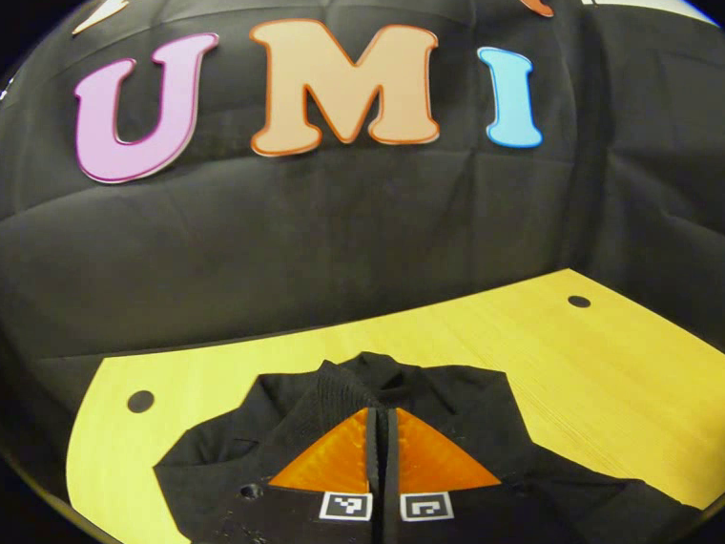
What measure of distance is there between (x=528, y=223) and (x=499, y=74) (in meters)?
0.392

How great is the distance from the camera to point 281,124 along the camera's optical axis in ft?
1.332

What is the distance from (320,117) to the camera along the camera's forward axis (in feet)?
1.371

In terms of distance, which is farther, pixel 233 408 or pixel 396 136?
pixel 396 136

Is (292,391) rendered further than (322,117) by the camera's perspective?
No

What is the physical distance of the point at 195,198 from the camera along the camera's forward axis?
0.413 meters

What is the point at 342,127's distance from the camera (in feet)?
1.424

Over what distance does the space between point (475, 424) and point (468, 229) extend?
0.433 m

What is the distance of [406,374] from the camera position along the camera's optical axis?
0.358 meters

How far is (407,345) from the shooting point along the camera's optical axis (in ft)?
1.490

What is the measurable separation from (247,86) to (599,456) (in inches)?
29.09

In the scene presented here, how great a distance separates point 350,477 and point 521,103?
28.35 inches

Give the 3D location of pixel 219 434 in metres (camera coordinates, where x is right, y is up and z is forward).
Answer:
(-0.171, -0.212, 0.275)

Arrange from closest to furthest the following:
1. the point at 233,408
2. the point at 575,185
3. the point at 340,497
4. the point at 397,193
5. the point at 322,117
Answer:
the point at 340,497 → the point at 233,408 → the point at 322,117 → the point at 397,193 → the point at 575,185

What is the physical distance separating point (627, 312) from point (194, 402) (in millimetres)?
799

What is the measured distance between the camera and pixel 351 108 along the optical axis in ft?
1.389

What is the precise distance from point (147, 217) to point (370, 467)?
50.7 centimetres

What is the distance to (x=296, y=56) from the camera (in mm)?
359

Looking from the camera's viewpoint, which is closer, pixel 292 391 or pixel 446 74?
pixel 292 391

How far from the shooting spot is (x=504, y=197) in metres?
0.570

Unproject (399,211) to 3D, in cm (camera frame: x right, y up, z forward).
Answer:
(6.4, 12.2, 52.0)

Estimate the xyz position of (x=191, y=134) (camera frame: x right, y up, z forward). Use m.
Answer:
(-0.276, 0.246, 0.375)

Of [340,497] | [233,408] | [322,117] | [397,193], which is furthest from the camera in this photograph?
[397,193]
